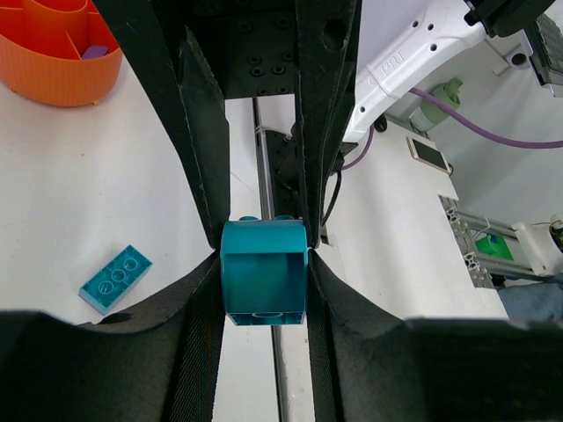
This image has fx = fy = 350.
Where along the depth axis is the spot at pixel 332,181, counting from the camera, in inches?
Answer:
Somewhere near 26.2 inches.
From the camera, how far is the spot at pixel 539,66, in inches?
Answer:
It's 21.3 inches away.
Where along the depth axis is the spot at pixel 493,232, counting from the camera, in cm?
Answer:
Approximately 88.2 centimetres.
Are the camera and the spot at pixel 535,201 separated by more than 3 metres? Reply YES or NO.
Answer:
NO.
